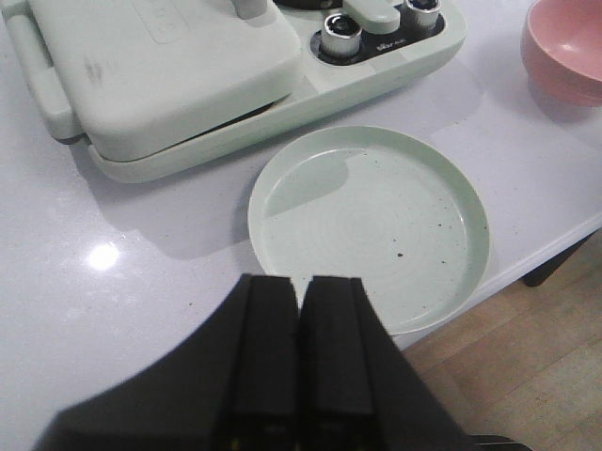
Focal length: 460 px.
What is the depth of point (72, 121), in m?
0.316
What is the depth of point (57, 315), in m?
0.322
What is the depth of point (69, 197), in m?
0.373
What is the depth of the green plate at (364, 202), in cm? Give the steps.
True size ≈ 18.4 cm
Opposite edges: (258, 178), (484, 268)
Apparent size = √((484 − 258)² + (268 − 178)²) = 243 px
Distance from the camera = focal length × true size ÷ apparent size = 460 × 18.4 ÷ 243 = 34.8 cm
